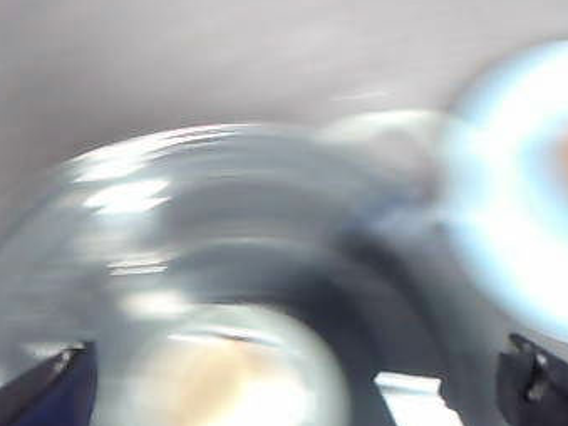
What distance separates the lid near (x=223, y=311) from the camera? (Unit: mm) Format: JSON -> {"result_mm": 266}
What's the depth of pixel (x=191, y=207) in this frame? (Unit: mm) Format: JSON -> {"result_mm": 340}
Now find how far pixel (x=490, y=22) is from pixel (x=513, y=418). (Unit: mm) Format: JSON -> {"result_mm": 457}
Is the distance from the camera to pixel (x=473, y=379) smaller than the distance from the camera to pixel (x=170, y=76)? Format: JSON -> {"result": true}
